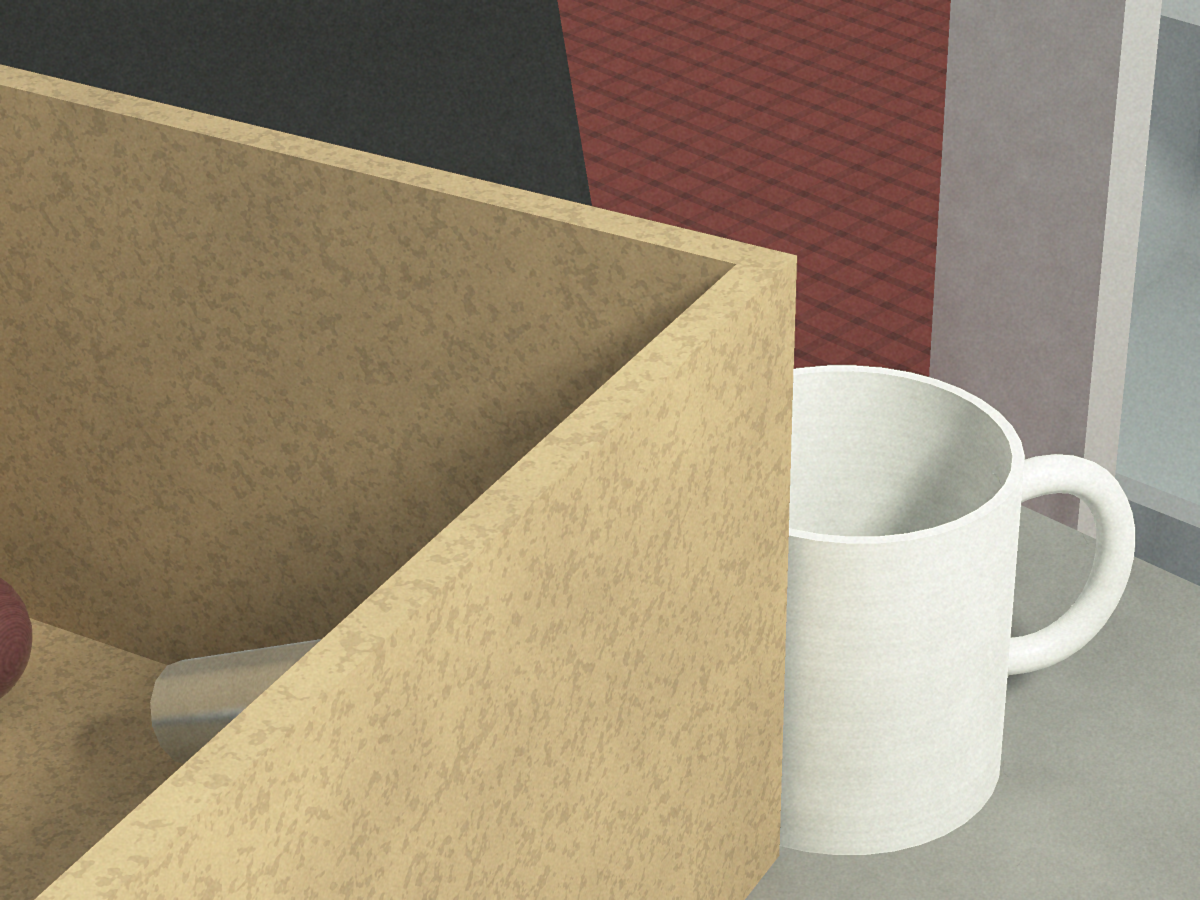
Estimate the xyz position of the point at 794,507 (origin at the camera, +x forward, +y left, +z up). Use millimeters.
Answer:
(762, -52, -15)

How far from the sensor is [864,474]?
75.7 centimetres

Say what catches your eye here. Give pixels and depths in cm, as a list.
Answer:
- mug [913, 603]: 68.3 cm

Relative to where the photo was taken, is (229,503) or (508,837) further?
(229,503)

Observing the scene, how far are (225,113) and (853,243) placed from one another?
3.161 ft

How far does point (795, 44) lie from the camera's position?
2.894 meters

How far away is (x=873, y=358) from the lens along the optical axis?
92.08 inches

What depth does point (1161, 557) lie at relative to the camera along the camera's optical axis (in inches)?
76.39

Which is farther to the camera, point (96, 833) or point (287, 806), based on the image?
point (96, 833)

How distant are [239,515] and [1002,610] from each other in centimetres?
19.9

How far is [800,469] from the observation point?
0.756 meters

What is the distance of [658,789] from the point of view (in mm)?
637

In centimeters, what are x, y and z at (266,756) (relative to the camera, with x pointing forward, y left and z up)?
(48.0, 5.6, -5.2)

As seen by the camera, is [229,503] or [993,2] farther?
[993,2]

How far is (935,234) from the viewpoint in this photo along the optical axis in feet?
8.296

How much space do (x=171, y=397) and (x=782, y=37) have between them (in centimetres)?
223.0

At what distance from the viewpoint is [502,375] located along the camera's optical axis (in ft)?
2.222

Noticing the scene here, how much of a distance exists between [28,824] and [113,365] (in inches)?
4.73
